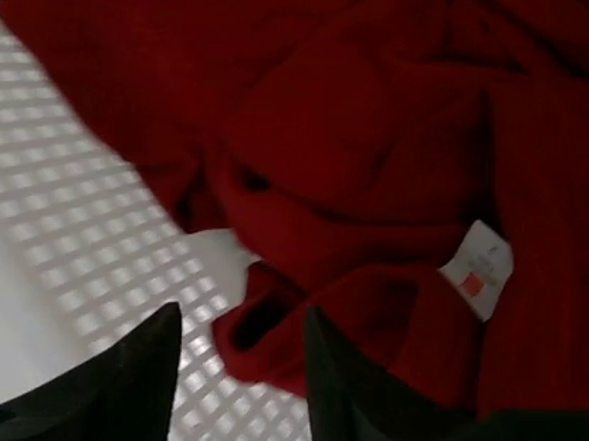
the spot at pixel (94, 376) observed depth (inches): 3.6
the spot at pixel (542, 3) observed depth (inches): 8.1
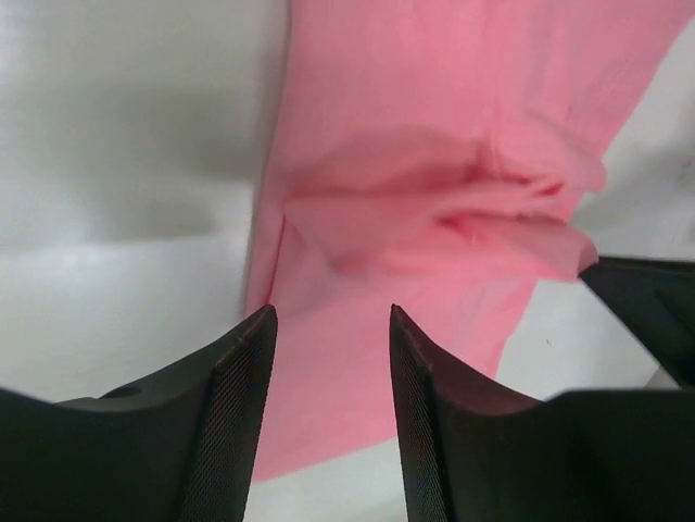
the spot at pixel (391, 457) observed depth (inches): 13.2
the spot at pixel (426, 252) observed depth (inches): 7.7
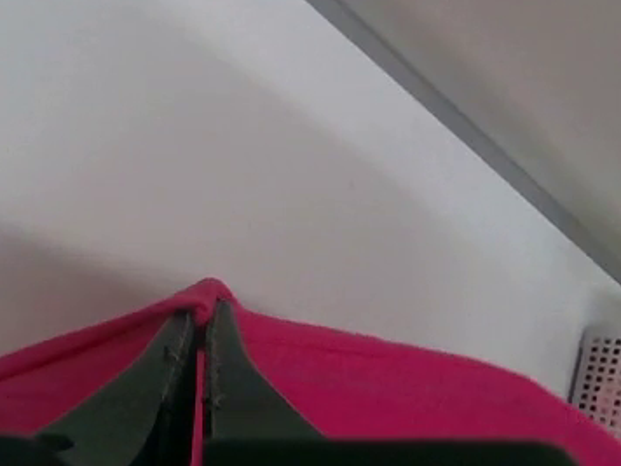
the spot at pixel (215, 54) observed depth (inches): 19.1
the spot at pixel (436, 177) observed depth (inches): 25.1
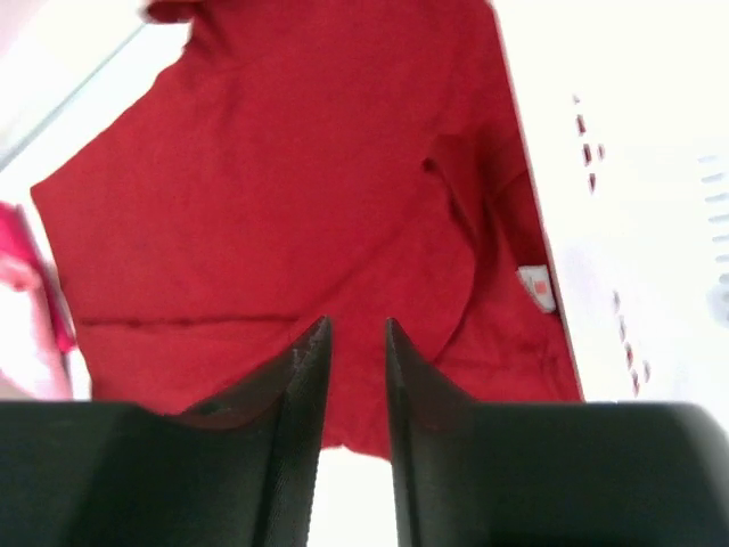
the spot at pixel (228, 356) observed depth (inches): 16.9
the spot at pixel (31, 45) observed depth (inches): 15.8
